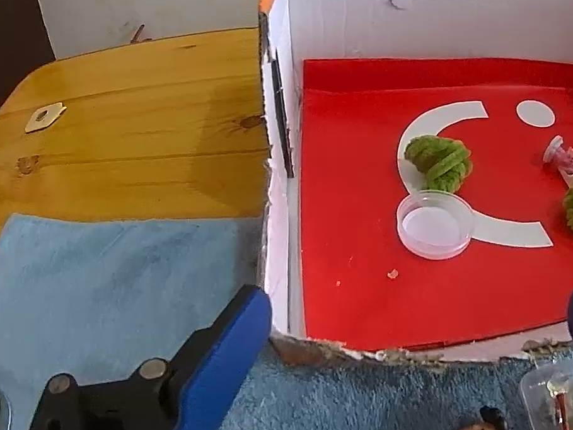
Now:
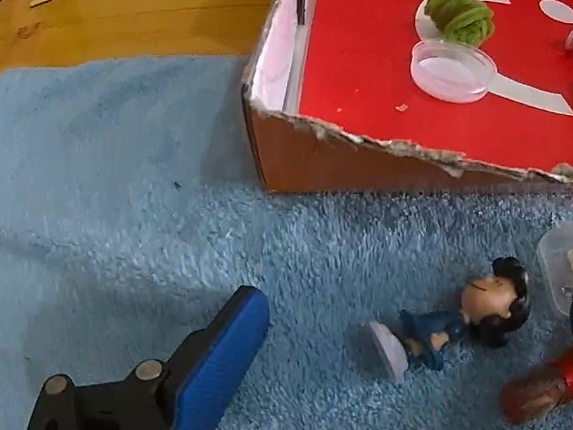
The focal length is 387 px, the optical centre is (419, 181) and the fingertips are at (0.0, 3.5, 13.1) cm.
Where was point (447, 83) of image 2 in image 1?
[432, 242]
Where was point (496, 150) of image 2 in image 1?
[479, 312]
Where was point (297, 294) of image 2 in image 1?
out of view
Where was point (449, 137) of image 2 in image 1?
[438, 304]
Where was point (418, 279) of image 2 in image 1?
[420, 426]
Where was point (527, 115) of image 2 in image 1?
[508, 256]
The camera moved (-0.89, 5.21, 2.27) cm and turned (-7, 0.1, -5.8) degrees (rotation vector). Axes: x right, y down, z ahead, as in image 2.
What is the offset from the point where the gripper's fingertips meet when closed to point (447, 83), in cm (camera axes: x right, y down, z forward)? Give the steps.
Match in image 1: (432, 242)
Lens distortion: small
Without the rotation = (432, 242) rotated by (7, -0.1, 5.8) degrees = (427, 195)
Shift in y = 195 - 83 = 112 px
Pixels from centre = 195 - 181 = 14 px
Depth = (focal length * move down - pixels from centre * move ahead) / shift = (387 * 5.21 - 14 * 2.27) / 112 = (2016.27 - 31.78) / 112 = 1984.49 / 112 = 17.7 cm
Right of the camera = (x - centre x) * depth / focal length = (447 - 419) * 17.7 / 387 = 1.3 cm
Down from the camera = (y - centre y) * depth / focal length = (83 - 181) * 17.7 / 387 = -4.5 cm
Offset = (right, down, depth) - fingertips = (1.3, -4.5, 17.7) - (0.0, 3.5, 13.1) = (1.3, -8.0, 4.6) cm
If I closed now, would that point be between the fingertips? no
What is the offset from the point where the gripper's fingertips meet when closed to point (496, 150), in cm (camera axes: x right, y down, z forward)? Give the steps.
Match in image 1: (479, 312)
Lens distortion: small
Without the rotation = (479, 312) rotated by (7, -0.1, 5.8) degrees = (466, 266)
Shift in y = 266 - 150 = 116 px
Pixels from centre = 266 - 181 = 85 px
Depth = (focal length * move down - pixels from centre * move ahead) / shift = (387 * 5.21 - 85 * 2.27) / 116 = (2016.27 - 192.95) / 116 = 1823.32 / 116 = 15.7 cm
Right of the camera = (x - centre x) * depth / focal length = (496 - 419) * 15.7 / 387 = 3.1 cm
Down from the camera = (y - centre y) * depth / focal length = (150 - 181) * 15.7 / 387 = -1.3 cm
Offset = (right, down, depth) - fingertips = (3.1, -1.3, 15.7) - (0.0, 3.5, 13.1) = (3.1, -4.8, 2.6) cm
If I closed now, would that point be between the fingertips? no
